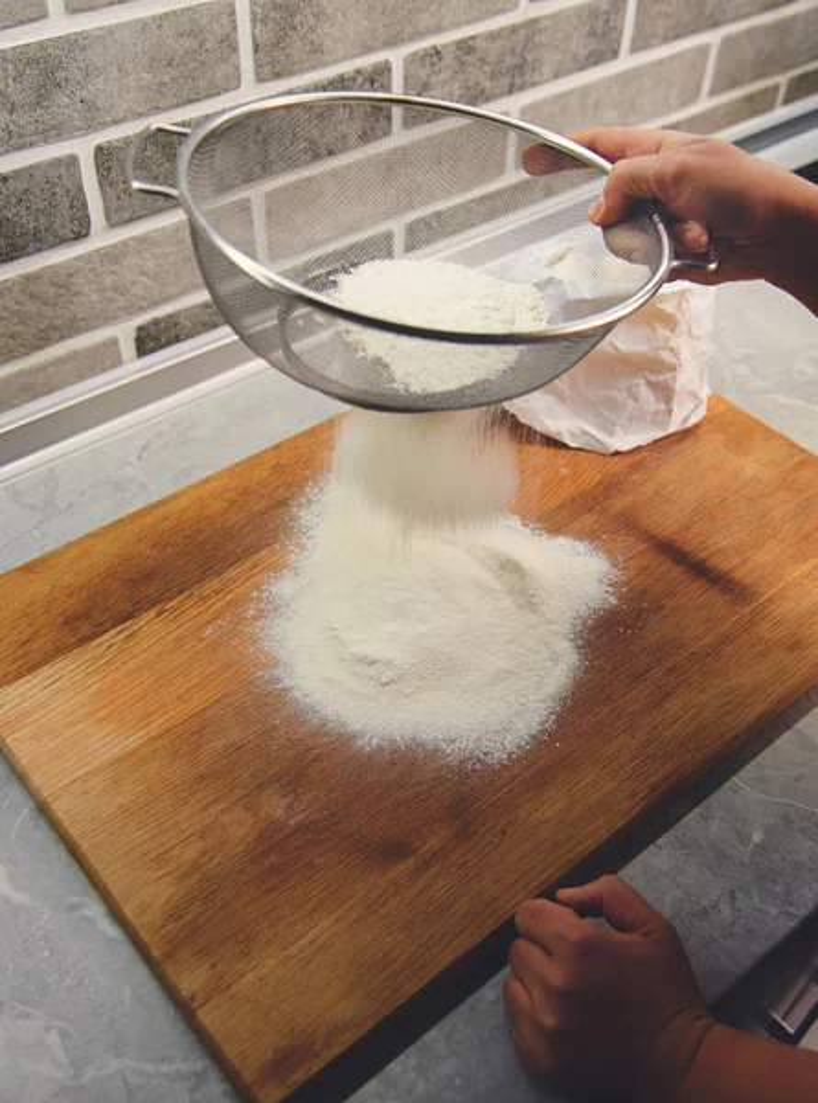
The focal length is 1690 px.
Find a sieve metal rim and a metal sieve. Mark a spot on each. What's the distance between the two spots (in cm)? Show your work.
Sieve metal rim: at (386, 324), depth ≈ 70.8 cm
Metal sieve: at (403, 208), depth ≈ 93.1 cm
Offset across the image ≈ 9.4 cm
Depth offset = 93.1 − 70.8 = 22.3 cm
Straight-line distance = √(offset across the image² + depth offset²) = √(9.4² + 22.3²) = 24.2 cm
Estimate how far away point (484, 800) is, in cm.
77.1
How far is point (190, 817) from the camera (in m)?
0.76
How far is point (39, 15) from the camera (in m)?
0.84
